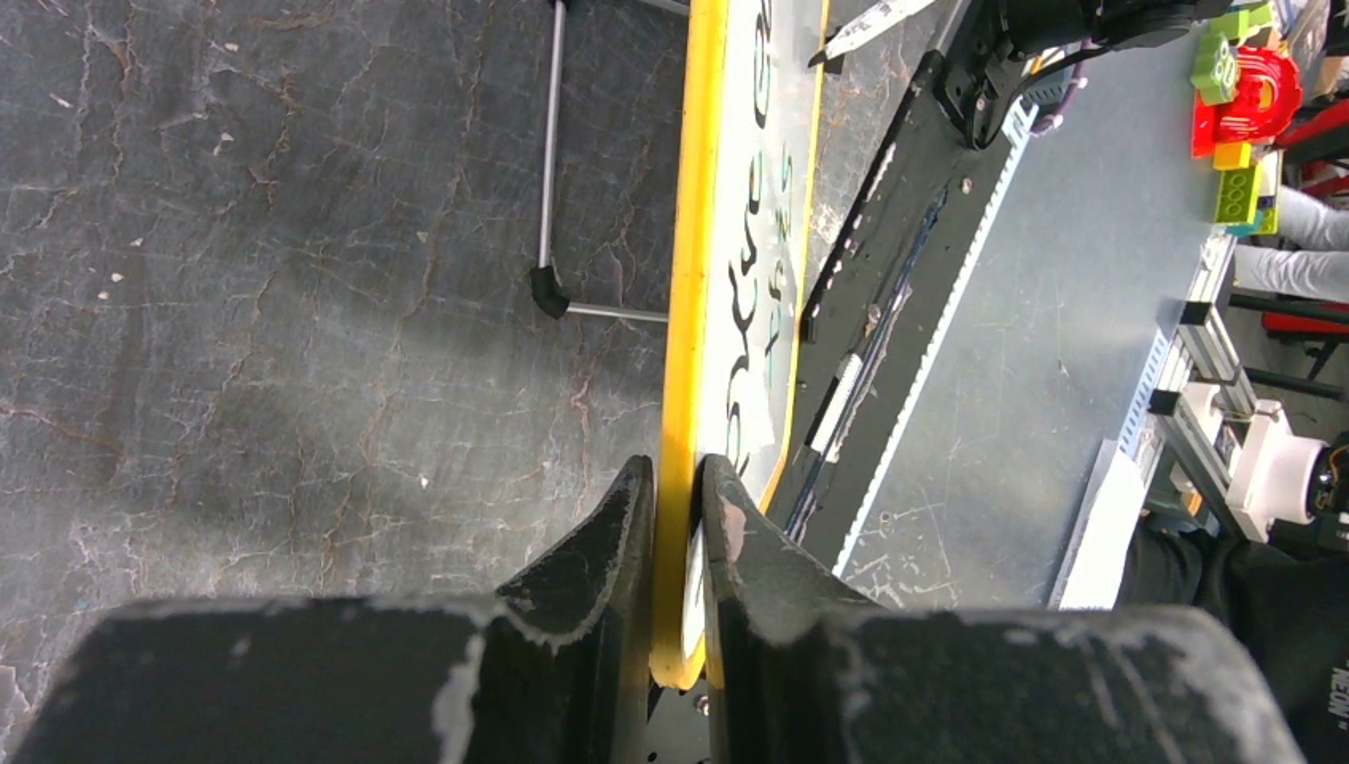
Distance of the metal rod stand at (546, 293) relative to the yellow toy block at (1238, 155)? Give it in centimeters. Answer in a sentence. The vector from the yellow toy block at (1238, 155) to the metal rod stand at (546, 293) has a length of 80.3 cm.
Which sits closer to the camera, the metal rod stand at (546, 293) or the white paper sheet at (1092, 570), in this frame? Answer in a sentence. In the comparison between the metal rod stand at (546, 293) and the white paper sheet at (1092, 570), the closer to the camera is the metal rod stand.
